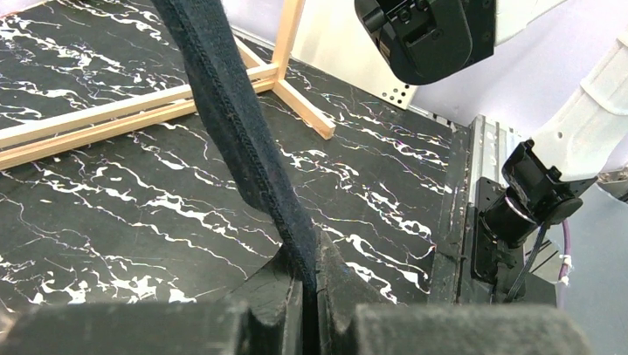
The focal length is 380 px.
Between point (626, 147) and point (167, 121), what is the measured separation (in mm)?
781

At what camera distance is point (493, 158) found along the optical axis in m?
0.66

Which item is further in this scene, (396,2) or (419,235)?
(419,235)

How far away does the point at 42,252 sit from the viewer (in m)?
0.34

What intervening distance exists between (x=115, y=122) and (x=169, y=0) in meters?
0.44

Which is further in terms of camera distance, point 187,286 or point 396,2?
point 187,286

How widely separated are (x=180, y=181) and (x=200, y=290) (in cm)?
14.1

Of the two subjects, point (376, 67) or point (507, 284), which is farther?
point (376, 67)

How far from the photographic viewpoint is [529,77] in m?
0.66

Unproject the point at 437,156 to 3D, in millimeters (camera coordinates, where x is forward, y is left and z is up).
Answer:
(616, -201, 34)

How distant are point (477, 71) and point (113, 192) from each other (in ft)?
2.03

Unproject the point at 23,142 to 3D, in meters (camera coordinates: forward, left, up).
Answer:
(0.395, 0.306, 0.037)

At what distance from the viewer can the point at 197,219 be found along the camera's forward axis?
41.4cm

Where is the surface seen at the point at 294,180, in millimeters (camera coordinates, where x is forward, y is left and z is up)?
(495, 25, -5)

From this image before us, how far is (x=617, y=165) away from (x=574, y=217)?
196mm

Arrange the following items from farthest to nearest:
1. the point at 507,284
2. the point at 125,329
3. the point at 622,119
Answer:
the point at 507,284
the point at 622,119
the point at 125,329

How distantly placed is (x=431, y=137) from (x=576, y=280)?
0.30 m

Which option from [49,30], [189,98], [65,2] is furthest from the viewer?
[65,2]

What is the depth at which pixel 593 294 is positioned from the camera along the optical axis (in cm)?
49.4

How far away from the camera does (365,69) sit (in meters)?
0.68

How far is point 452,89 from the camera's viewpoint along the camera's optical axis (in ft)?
2.36

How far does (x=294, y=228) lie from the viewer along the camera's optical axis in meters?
0.09

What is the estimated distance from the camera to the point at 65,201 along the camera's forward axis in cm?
38.6
